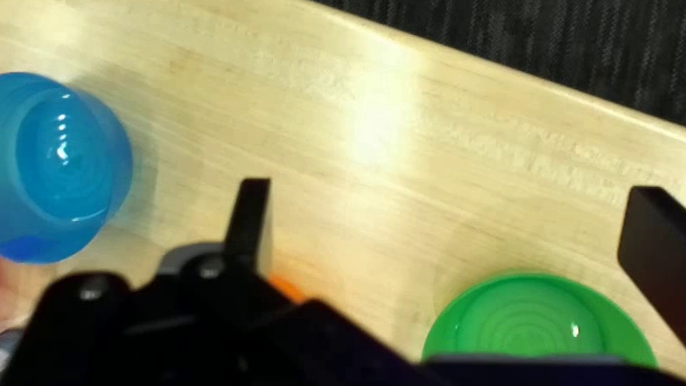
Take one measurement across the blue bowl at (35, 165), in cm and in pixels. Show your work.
Physical size: about 11.6 cm
Endpoints: (0, 255), (66, 87)
Size in pixels = sqrt((66 - 0)^2 + (255 - 87)^2) = 180 px
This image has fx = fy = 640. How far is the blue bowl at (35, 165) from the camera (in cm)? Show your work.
Depth = focal length * physical size / size in pixels = 640 * 11.6 / 180 = 41.2 cm
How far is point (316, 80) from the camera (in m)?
0.39
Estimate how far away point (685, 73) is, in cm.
108.1
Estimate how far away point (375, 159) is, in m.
0.39
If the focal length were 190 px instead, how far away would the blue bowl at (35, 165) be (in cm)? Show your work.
Depth = focal length * physical size / size in pixels = 190 * 11.6 / 180 = 12.2 cm
